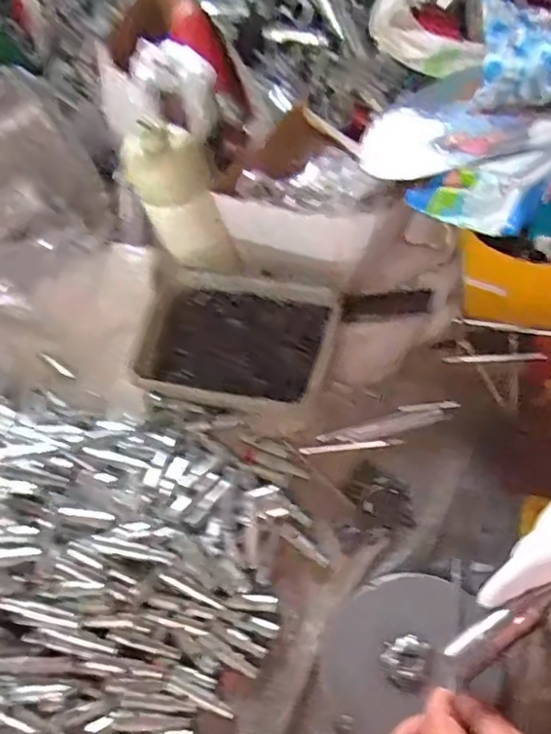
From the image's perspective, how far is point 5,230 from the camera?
0.691m

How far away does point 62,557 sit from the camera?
45.6 centimetres

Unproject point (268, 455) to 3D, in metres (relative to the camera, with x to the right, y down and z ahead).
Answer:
(-0.003, 0.081, 0.528)

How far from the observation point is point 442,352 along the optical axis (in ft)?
1.802

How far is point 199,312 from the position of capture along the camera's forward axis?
60.9 centimetres

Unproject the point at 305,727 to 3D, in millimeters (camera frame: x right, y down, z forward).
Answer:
(19, 252, 383)

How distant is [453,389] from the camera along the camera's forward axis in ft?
1.719

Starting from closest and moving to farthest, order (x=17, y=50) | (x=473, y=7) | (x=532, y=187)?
(x=532, y=187) → (x=473, y=7) → (x=17, y=50)

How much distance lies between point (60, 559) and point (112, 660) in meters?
0.082

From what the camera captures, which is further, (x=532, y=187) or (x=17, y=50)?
(x=17, y=50)

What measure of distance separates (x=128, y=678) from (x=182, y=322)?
0.319 meters

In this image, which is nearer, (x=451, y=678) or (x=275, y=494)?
(x=451, y=678)

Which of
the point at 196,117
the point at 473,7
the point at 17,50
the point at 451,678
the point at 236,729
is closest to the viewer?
the point at 451,678

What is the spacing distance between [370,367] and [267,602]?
0.232m

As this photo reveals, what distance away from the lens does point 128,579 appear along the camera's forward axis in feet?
1.486

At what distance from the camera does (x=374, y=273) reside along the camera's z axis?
25.18 inches

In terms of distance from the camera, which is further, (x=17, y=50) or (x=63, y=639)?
(x=17, y=50)

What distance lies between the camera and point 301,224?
58.2 centimetres

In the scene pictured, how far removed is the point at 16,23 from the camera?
2.831 feet

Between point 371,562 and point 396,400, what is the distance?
6.01 inches

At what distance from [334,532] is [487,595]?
0.143m

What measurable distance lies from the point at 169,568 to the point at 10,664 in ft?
0.385

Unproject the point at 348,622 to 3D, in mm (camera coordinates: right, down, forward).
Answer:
(54, 192, 419)
